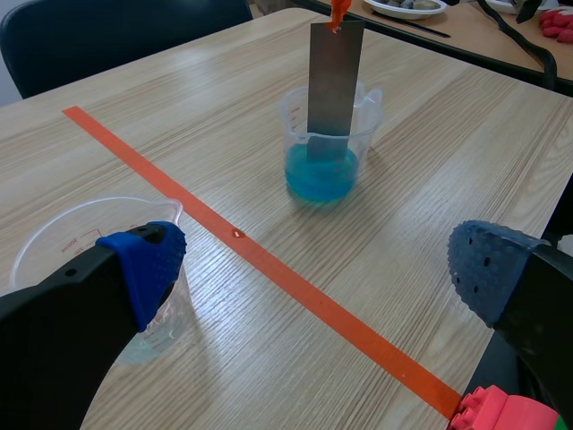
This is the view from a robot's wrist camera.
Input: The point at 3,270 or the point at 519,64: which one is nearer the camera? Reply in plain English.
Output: The point at 3,270 is nearer.
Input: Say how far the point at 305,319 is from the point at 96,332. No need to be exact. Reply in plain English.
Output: 21 centimetres or so.
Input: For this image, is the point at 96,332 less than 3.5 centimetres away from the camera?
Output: No.
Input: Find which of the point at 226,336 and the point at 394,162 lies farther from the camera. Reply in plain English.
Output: The point at 394,162 is the farther one.
